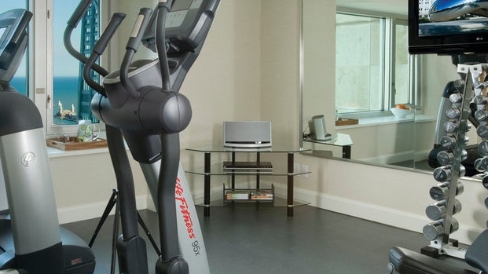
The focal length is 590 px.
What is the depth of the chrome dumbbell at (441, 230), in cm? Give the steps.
Edges: (422, 233), (458, 225)
Actual size ≈ 23.7 cm
Size in the image = sqrt((458 - 422)^2 + (233 - 225)^2) = 37 px
Distance = focal length * actual size / size in the image = 590 * 23.7 / 37 = 377.9 cm
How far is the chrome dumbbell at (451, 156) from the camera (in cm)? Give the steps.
Edges: (436, 158), (467, 157)
Actual size ≈ 20.0 cm
Size in the image = sqrt((467 - 436)^2 + (158 - 157)^2) = 31 px
Distance = focal length * actual size / size in the image = 590 * 20.0 / 31 = 380.6 cm
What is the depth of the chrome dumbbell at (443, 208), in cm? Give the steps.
Edges: (425, 214), (461, 204)
Actual size ≈ 24.1 cm
Size in the image = sqrt((461 - 425)^2 + (214 - 204)^2) = 37 px
Distance = focal length * actual size / size in the image = 590 * 24.1 / 37 = 384.3 cm
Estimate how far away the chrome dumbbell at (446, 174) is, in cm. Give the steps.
Edges: (433, 176), (465, 168)
Actual size ≈ 21.3 cm
Size in the image = sqrt((465 - 433)^2 + (176 - 168)^2) = 33 px
Distance = focal length * actual size / size in the image = 590 * 21.3 / 33 = 380.8 cm
